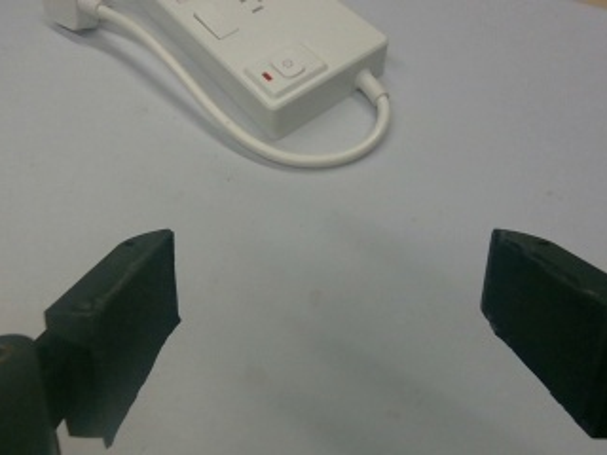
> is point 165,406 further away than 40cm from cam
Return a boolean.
False
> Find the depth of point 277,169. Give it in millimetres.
Approx. 223mm
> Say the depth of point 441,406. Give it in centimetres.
Approx. 17.0cm
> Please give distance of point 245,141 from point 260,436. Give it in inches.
Approx. 5.7in
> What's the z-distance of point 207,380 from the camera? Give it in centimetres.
Approx. 17.4cm
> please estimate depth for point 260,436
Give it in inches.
Approx. 6.5in
